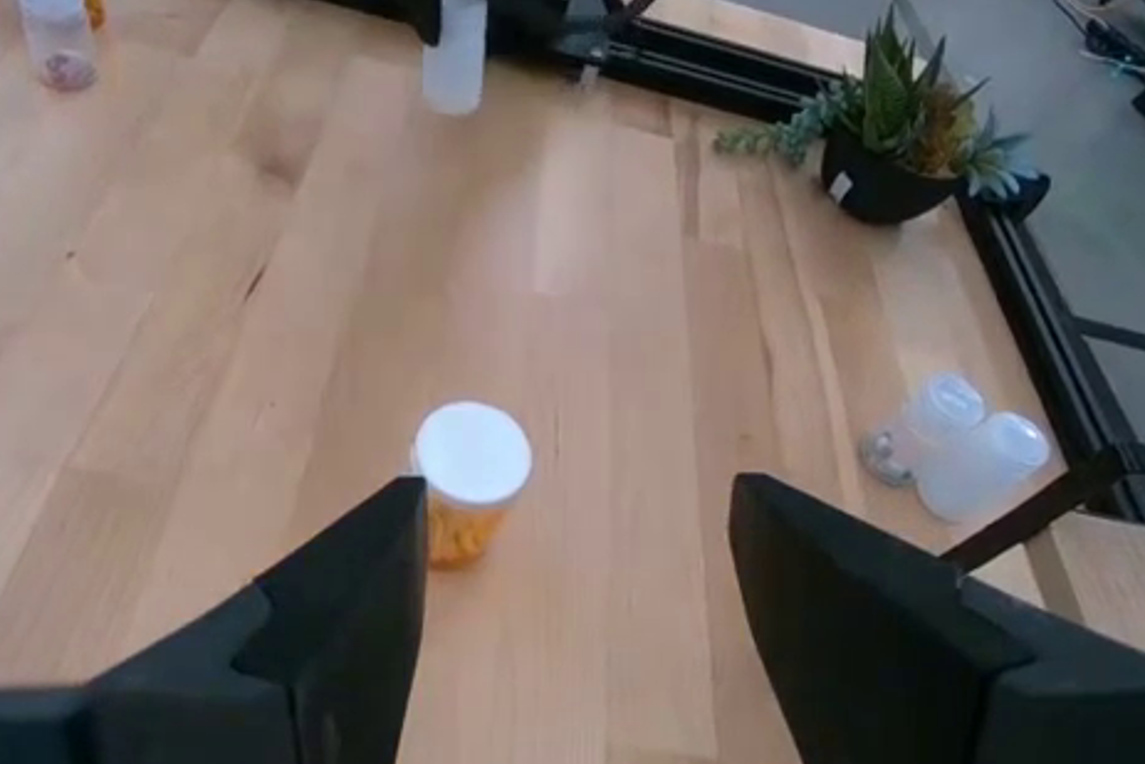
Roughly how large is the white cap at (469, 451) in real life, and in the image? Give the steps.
Real span ≈ 4.4 cm
Edge pixels: (420, 427), (524, 479)
Apparent span = sqrt((524 - 420)^2 + (479 - 427)^2) = 116 px
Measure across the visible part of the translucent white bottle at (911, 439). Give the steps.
Real span ≈ 6.9 cm
Edge pixels: (874, 474), (970, 385)
Apparent span = sqrt((970 - 874)^2 + (474 - 385)^2) = 131 px
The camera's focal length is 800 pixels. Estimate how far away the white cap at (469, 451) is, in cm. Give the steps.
Depth = focal length * real span / apparent span = 800 * 4.4 / 116 = 30.3 cm
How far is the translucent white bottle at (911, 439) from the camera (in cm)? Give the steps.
Depth = focal length * real span / apparent span = 800 * 6.9 / 131 = 42.1 cm
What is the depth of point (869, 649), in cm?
7.7
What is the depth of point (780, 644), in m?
0.098
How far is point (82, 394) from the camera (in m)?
0.352
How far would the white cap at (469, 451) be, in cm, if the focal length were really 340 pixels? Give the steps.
Depth = focal length * real span / apparent span = 340 * 4.4 / 116 = 12.9 cm
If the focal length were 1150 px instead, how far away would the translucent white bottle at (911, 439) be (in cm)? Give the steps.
Depth = focal length * real span / apparent span = 1150 * 6.9 / 131 = 60.6 cm
